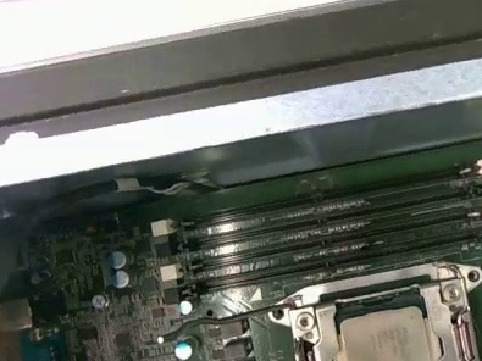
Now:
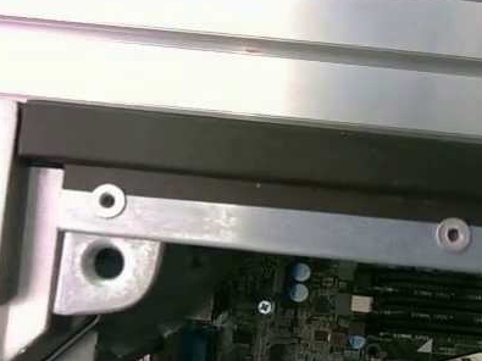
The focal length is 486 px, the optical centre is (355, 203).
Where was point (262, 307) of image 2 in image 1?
[97, 302]
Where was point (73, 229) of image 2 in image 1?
out of view
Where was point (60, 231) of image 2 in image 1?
out of view
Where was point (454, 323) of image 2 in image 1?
[275, 267]
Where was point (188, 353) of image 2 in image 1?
out of view
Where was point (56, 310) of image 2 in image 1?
out of view
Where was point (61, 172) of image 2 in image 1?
out of view
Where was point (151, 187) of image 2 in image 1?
out of view
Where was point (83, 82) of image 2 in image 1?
out of view
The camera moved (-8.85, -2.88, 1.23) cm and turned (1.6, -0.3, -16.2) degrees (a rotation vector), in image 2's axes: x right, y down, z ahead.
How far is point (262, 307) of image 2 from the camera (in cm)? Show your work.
Same point in image 1: (97, 302)
Lens distortion: small
With the camera's turn undone = (97, 302) rotated by (-1.6, 0.3, 16.2) degrees = (80, 240)
Disparity in x = 80 - 262 = -182 px
Pixels from centre = 80 - 355 = -275 px
Depth = (focal length × move right - pixels from centre × move ahead) / disparity = (486 × (-8.85) - (-275) × 1.23) / (-182) = (-4301.1 - (-338.25)) / (-182) = -3962.85 / (-182) = 21.8 cm
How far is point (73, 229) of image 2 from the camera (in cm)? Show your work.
Same point in image 1: out of view, so can't triangulate
Depth by eye ≈ 7.0 cm
